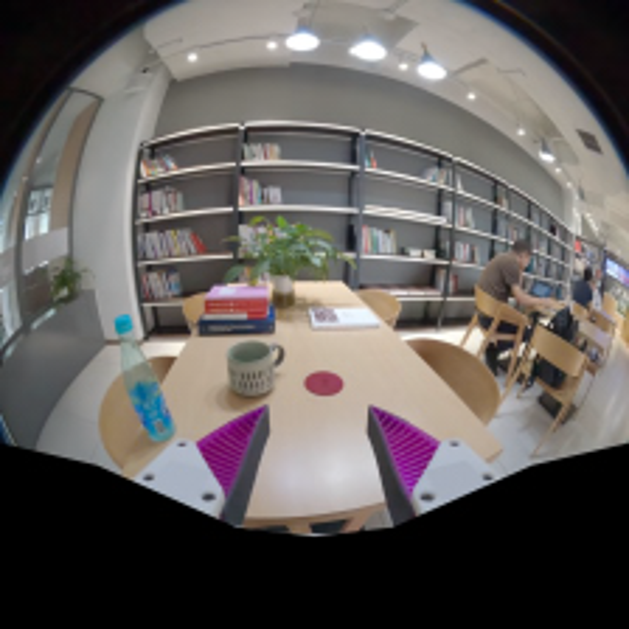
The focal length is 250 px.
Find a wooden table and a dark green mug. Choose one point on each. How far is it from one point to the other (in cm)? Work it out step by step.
Wooden table: pixel (324, 450), depth ≈ 36.2 cm
Dark green mug: pixel (254, 366), depth ≈ 45.3 cm
Gap across the image ≈ 18.2 cm
Depth gap = 45.3 - 36.2 = 9.1 cm
Straight-line distance = √(gap across the image² + depth gap²) = √(18.2² + 9.1²) = 20.3 cm
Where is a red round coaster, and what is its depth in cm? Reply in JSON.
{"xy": [324, 386], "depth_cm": 53.2}
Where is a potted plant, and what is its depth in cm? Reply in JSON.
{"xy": [282, 254], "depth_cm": 86.3}
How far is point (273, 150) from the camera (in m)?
1.836
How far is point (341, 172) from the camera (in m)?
2.124
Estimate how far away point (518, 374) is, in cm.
113.9
